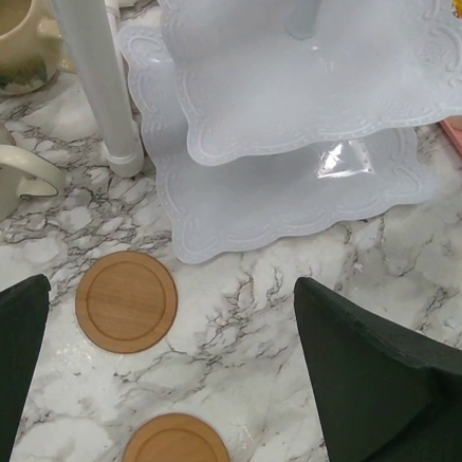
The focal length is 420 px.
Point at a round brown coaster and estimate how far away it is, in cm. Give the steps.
Location: (126, 297)
Endpoints: (76, 302), (177, 302)
Span in the image = 177 - 76 = 101 px
Real span ≈ 8.9 cm
Depth = focal length × real span / span in the image = 420 × 8.9 / 101 = 37.0 cm
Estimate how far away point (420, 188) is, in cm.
37.5
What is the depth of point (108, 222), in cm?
38.7
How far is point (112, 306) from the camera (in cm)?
36.6
